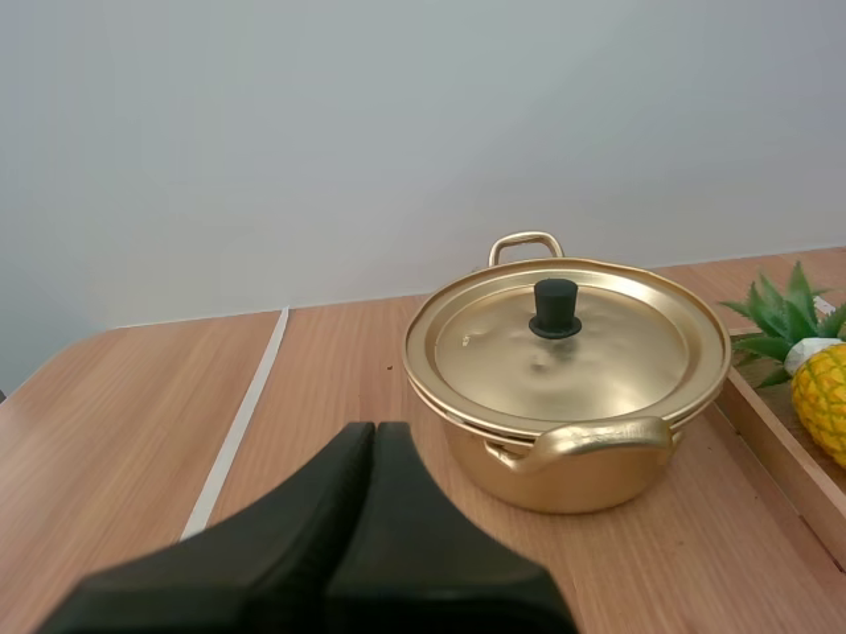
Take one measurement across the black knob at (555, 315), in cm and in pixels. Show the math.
Actual span ≈ 3.1 cm
Edges: (555, 279), (555, 338)
Span in the image = 338 - 279 = 59 px
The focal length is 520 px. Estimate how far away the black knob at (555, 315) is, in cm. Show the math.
Depth = focal length · actual span / span in the image = 520 · 3.1 / 59 = 27.3 cm
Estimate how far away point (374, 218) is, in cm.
46.0
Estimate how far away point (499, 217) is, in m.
0.462
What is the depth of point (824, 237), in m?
0.477
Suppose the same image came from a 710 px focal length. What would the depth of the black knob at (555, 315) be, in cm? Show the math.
Depth = focal length · actual span / span in the image = 710 · 3.1 / 59 = 37.3 cm
